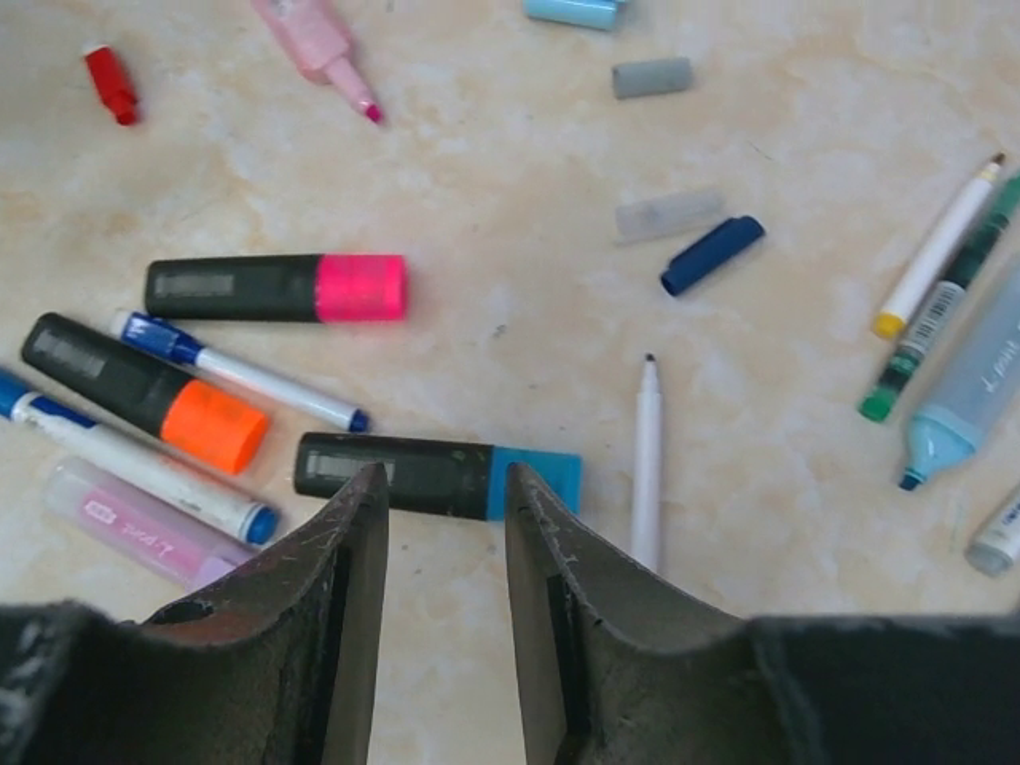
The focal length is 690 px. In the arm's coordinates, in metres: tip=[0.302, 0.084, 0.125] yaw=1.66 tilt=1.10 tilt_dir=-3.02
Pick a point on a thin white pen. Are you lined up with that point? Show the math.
Thin white pen: at (960, 215)
Going straight down, the gripper lands at: (468, 507)
Gap right in the image ≈ 0.188 m
Gap up in the image ≈ 0.109 m
Image right, in the arm's axes = (cos(yaw), sin(yaw)) = (cos(1.66), sin(1.66)) = (-0.089, 0.996)
Image up, in the arm's axes = (-sin(yaw), cos(yaw)) = (-0.996, -0.089)
Move = gap right × image right + gap up × image up = 0.188 × (-0.089, 0.996) + 0.109 × (-0.996, -0.089) = (-0.125, 0.178) m
New position = tip + move = (0.302, 0.084) + (-0.125, 0.178) = (0.177, 0.262) m
Distance to move = √((-0.125)² + 0.178²) = 0.218 m
Lined up (within 0.02 m)? 0.218 ≥ 0.02, so no
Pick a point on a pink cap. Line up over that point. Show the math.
Pink cap: at (359, 279)
Going straight down, the gripper lands at: (468, 507)
Gap right in the image ≈ -0.042 m
Gap up in the image ≈ 0.085 m
Image right, in the arm's axes = (cos(yaw), sin(yaw)) = (cos(1.66), sin(1.66)) = (-0.089, 0.996)
Image up, in the arm's axes = (-sin(yaw), cos(yaw)) = (-0.996, -0.089)
Move = gap right × image right + gap up × image up = -0.042 × (-0.089, 0.996) + 0.085 × (-0.996, -0.089) = (-0.081, -0.049) m
New position = tip + move = (0.302, 0.084) + (-0.081, -0.049) = (0.221, 0.035) m
Distance to move = √((-0.081)² + (-0.049)²) = 0.095 m
Lined up before the move (within 0.02 m)? 0.095 ≥ 0.02, so no
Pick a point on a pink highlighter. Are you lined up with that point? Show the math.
Pink highlighter: at (322, 67)
Going straight down, the gripper lands at: (468, 507)
Gap right in the image ≈ -0.061 m
Gap up in the image ≈ 0.181 m
Image right, in the arm's axes = (cos(yaw), sin(yaw)) = (cos(1.66), sin(1.66)) = (-0.089, 0.996)
Image up, in the arm's axes = (-sin(yaw), cos(yaw)) = (-0.996, -0.089)
Move = gap right × image right + gap up × image up = -0.061 × (-0.089, 0.996) + 0.181 × (-0.996, -0.089) = (-0.175, -0.077) m
New position = tip + move = (0.302, 0.084) + (-0.175, -0.077) = (0.127, 0.007) m
Distance to move = √((-0.175)² + (-0.077)²) = 0.191 m
Lined up (within 0.02 m)? 0.191 ≥ 0.02, so no
